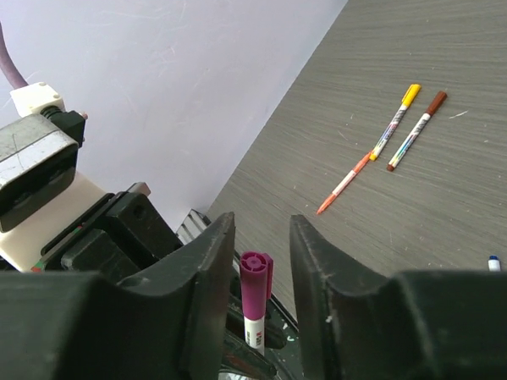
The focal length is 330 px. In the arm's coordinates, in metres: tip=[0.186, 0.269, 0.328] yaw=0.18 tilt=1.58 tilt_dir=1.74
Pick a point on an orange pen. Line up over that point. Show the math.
Orange pen: at (364, 160)
Spot straight below the gripper: (476, 353)
Offset right in the image ≈ -0.052 m
Offset up in the image ≈ 0.288 m
Image right, in the arm's axes = (cos(yaw), sin(yaw)) = (cos(0.18), sin(0.18)) = (0.984, 0.179)
Image up, in the arm's axes = (-sin(yaw), cos(yaw)) = (-0.179, 0.984)
Move = offset right · image right + offset up · image up = -0.052 · (0.984, 0.179) + 0.288 · (-0.179, 0.984) = (-0.103, 0.274) m
Goal = tip + move = (0.186, 0.269) + (-0.103, 0.274) = (0.083, 0.543) m
Length of the move = √((-0.103)² + 0.274²) = 0.293 m
Lined up to begin with (within 0.02 m)? 0.293 ≥ 0.02, so no
